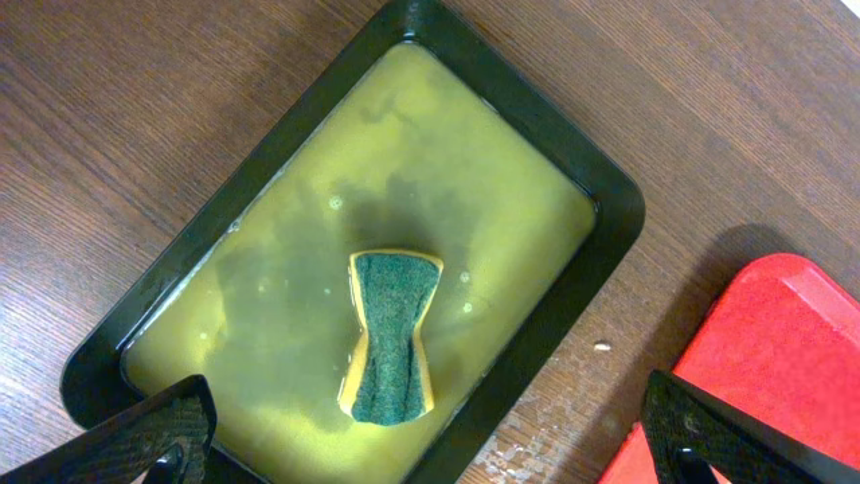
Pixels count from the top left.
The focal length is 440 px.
Measured along the approach axis, the fingertips are short of the black tray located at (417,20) by 0.21 metres.
